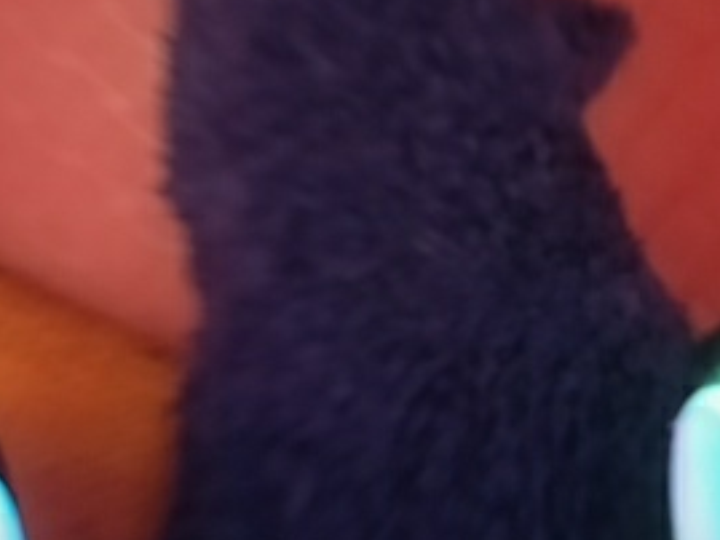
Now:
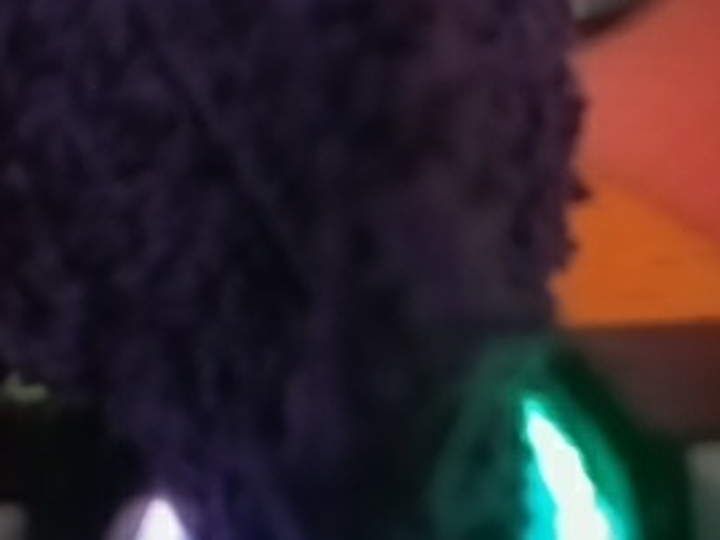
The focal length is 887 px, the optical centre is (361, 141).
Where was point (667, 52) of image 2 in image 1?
out of view
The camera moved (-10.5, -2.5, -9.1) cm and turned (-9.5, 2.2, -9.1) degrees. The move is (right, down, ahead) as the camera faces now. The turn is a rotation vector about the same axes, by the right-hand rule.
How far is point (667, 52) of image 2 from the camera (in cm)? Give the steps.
In image 1: out of view, so can't triangulate
Depth ≈ 18.6 cm
